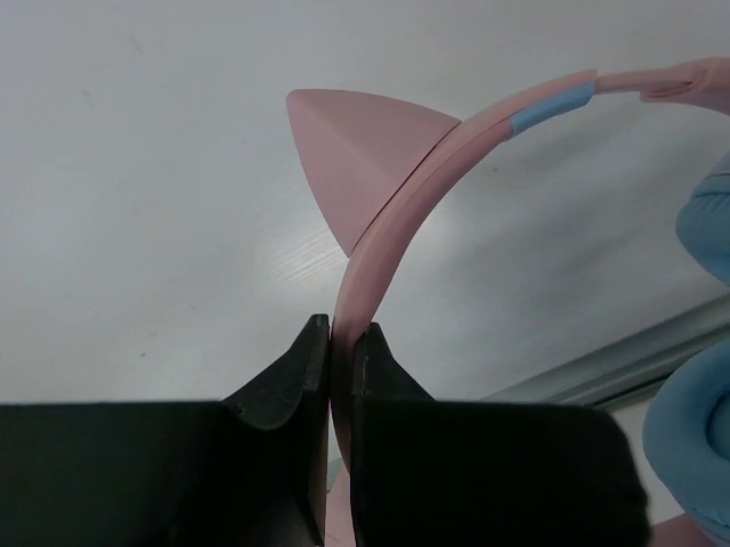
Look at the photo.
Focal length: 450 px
Estimate the real-world distance between the point at (x=61, y=23) and the point at (x=124, y=158). [centimetres] Use a full sentence.
The point at (x=124, y=158) lies at a distance from the point at (x=61, y=23) of about 12.5 cm.
Estimate depth: the point at (x=252, y=227). [centimetres] Tell me briefly.
The scene depth at the point at (x=252, y=227) is 36.1 cm.
Quick one: depth of the point at (x=218, y=127) in centimetres? Tell me briefly.
The depth of the point at (x=218, y=127) is 35.4 cm.
